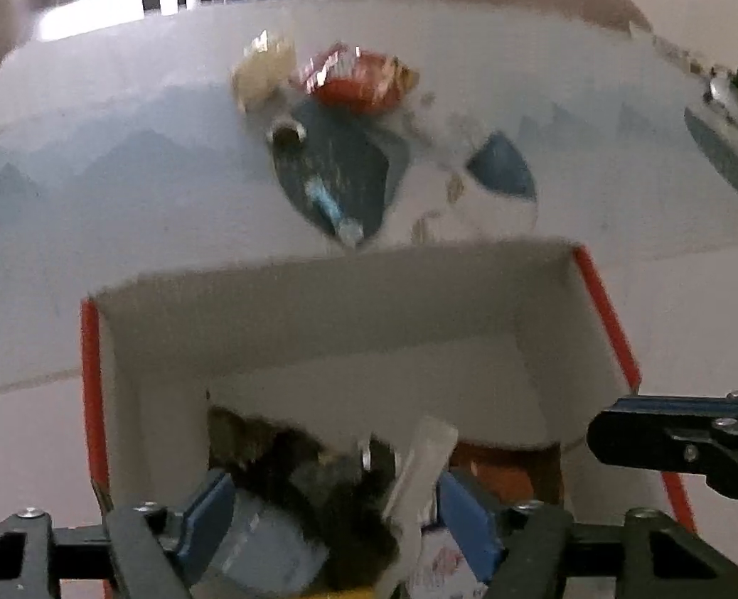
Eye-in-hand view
Locate the red snack bag and estimate the distance from the camera (millimeters). Answer: (363, 79), 477 mm
Find the distance between the table at (97, 178) and the camera. Answer: Maybe 401 mm.
depth of the spot at (231, 85) Answer: Around 489 mm.
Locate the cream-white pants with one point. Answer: The camera can't see the cream-white pants from here.
